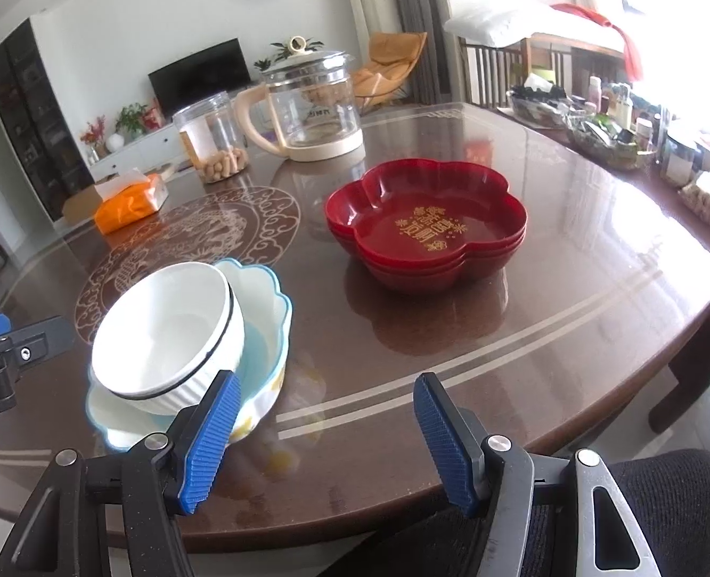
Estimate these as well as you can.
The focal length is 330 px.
If I'm looking through this camera, how far away is the red dishes located at <426, 226>? I need it in m. Just the number.
0.31
If I'm looking through this camera, how far away is the spot at <257, 283>? I need it in m. Just the number.
0.24
If I'm looking through this camera, how far away is the spot at <166, 130>? I need it in m. Just the number.
2.30
If I'm looking through this camera, how far away is the spot at <145, 62>? I need it in m. Just the number.
1.96
If I'm looking through this camera, how far away is the spot at <552, 179>? I need it in m. Just the number.
0.38
If I'm looking through this camera, how far away is the spot at <300, 156>? I need it in m. Just the number.
0.54
